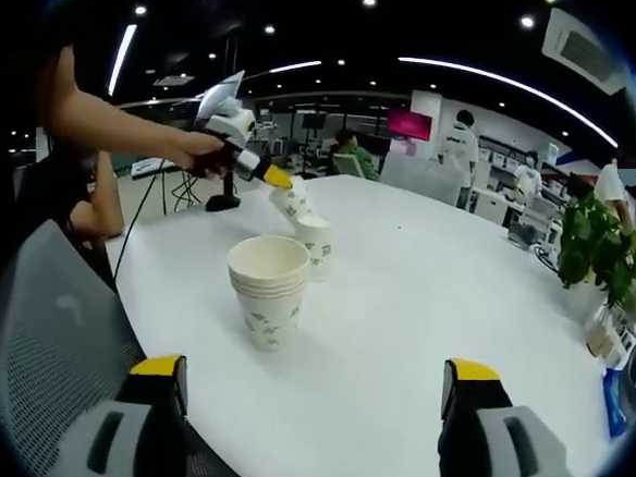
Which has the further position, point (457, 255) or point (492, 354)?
point (457, 255)

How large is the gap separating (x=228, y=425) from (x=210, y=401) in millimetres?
30

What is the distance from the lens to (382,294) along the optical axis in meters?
0.333

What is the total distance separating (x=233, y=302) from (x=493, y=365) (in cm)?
36.7

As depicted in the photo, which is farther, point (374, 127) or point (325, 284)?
point (374, 127)

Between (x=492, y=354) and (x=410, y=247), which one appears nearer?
(x=492, y=354)

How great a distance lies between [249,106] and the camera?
497.4 cm

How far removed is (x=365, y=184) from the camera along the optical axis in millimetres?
1105

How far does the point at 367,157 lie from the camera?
2019 millimetres

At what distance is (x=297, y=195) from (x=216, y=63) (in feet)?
16.048

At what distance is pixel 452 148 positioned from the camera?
6.216 feet

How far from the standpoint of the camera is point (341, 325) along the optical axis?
0.270 metres

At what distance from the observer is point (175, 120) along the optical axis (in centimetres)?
452.7

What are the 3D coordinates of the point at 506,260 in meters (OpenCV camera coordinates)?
(0.562, 0.059, 0.507)

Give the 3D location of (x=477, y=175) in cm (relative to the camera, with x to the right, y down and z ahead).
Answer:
(198.1, -79.9, 227.2)

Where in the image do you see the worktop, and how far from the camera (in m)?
[422, 329], 0.268 m

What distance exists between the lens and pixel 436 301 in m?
0.327

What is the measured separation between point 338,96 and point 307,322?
18.536 ft
